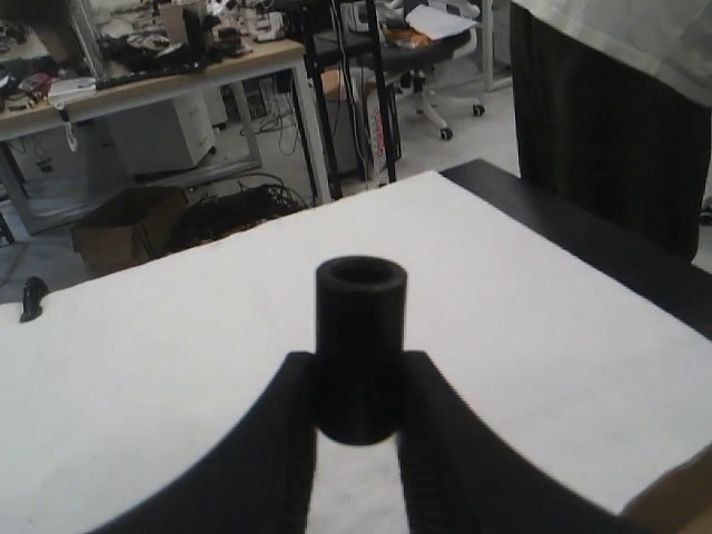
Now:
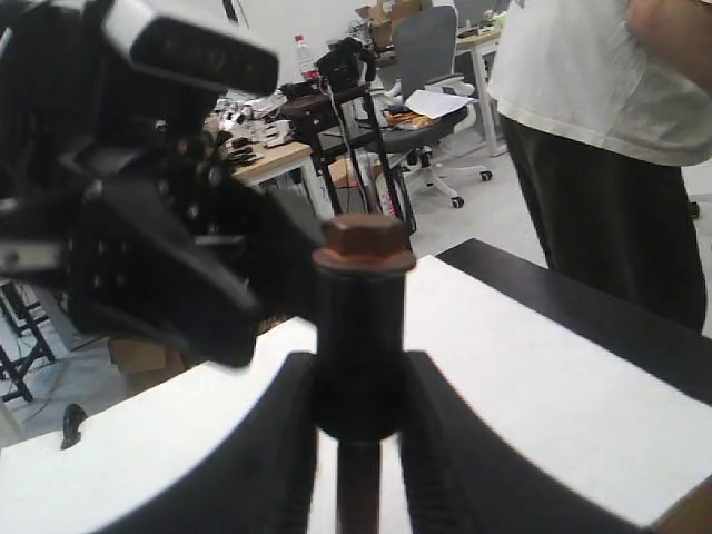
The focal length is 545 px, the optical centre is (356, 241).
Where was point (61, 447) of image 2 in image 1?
[21, 320]
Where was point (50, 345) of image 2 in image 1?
[10, 226]
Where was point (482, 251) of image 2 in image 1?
[487, 172]
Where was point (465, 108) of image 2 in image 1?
[468, 32]
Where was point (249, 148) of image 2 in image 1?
[238, 40]
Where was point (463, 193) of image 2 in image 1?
[453, 125]
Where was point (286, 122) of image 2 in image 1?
[280, 15]
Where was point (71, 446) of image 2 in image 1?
[32, 320]
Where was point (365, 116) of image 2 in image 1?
[362, 26]
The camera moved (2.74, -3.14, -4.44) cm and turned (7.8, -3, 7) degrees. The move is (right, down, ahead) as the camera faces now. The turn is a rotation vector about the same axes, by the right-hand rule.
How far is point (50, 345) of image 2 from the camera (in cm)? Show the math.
Match in image 1: (10, 226)
Lens distortion: small
With the camera's turn undone = (10, 226) rotated by (-7.8, 3, -7) degrees = (51, 339)
Shift in y = 339 − 345 = -6 px, too small to triangulate
Depth ≈ 278.7 cm
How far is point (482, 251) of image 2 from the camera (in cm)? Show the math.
Match in image 1: (487, 172)
Lens distortion: small
With the camera's turn undone = (487, 172) rotated by (-7.8, 3, -7) degrees = (511, 229)
Shift in x = 511 − 482 = 29 px
Pixels from centre = 511 − 356 = 155 px
Depth = (focal length × move right − pixels from centre × move ahead) / shift = (545 × 2.74 − 155 × (-4.44)) / 29 = (1493.3 − (-688.2)) / 29 = 2181.5 / 29 = 75.2 cm
